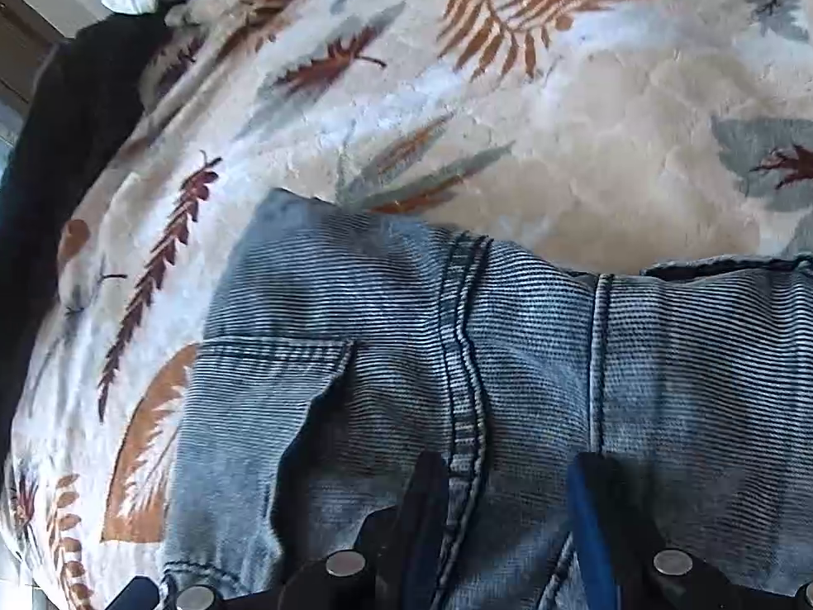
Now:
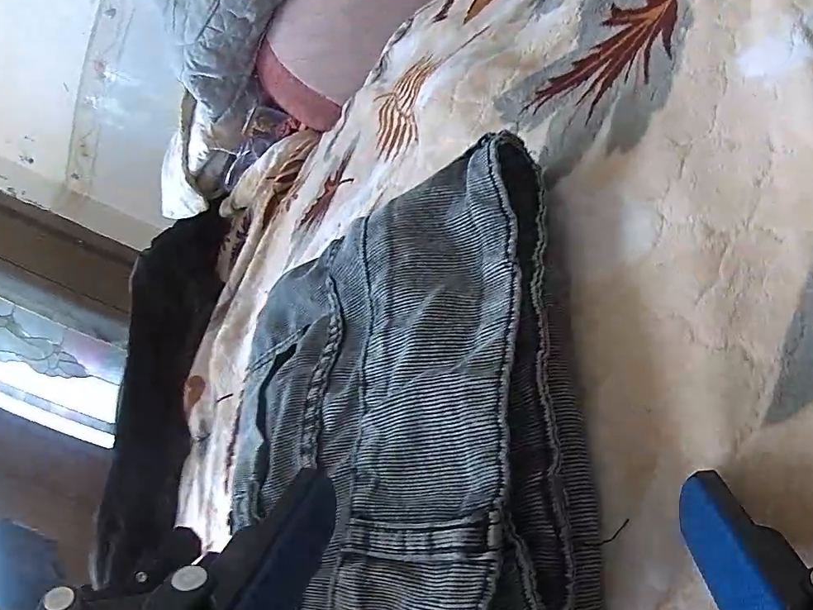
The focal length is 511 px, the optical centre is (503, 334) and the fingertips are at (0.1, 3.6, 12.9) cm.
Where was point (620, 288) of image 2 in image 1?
out of view
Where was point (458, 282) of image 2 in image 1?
[750, 483]
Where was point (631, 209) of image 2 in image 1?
out of view
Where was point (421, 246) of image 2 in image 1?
[705, 402]
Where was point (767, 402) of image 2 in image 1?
out of view
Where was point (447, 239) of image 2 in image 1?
[739, 403]
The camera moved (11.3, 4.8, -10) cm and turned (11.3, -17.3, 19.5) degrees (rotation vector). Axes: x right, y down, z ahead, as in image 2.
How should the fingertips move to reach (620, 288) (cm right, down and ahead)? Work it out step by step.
Match in image 1: out of view, so can't triangulate
Estimated depth ≈ 16.2 cm
Right of the camera = (x - centre x) * depth / focal length = (620 - 503) * 16.2 / 511 = 3.7 cm
Down from the camera = (y - centre y) * depth / focal length = (288 - 334) * 16.2 / 511 = -1.5 cm
From the fingertips = (right, down, depth) - fingertips = (3.7, -1.5, 16.2) - (0.1, 3.6, 12.9) = (3.6, -5.1, 3.3) cm
Would closing now pinch that exact spot? no
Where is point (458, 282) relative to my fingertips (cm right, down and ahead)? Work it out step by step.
Match in image 1: (750, 483)
Lens distortion: large, but it has little effect on this depth
With the camera's turn undone = (750, 483) rotated by (-11.3, 17.3, -19.5) degrees = (1084, 497)
Shift in x = 1084 - 458 = 626 px
Pixels from centre = 1084 - 503 = 581 px
Depth = (focal length * move right - pixels from centre * move ahead) / shift = (511 * 11.3 - 581 * (-10)) / 626 = (5774.3 - (-5810)) / 626 = 11584.3 / 626 = 18.5 cm
Right of the camera = (x - centre x) * depth / focal length = (458 - 503) * 18.5 / 511 = -1.6 cm
Down from the camera = (y - centre y) * depth / focal length = (282 - 334) * 18.5 / 511 = -1.9 cm
From the fingertips = (right, down, depth) - fingertips = (-1.6, -1.9, 18.5) - (0.1, 3.6, 12.9) = (-1.7, -5.5, 5.6) cm
Would closing now pinch that exact spot? no
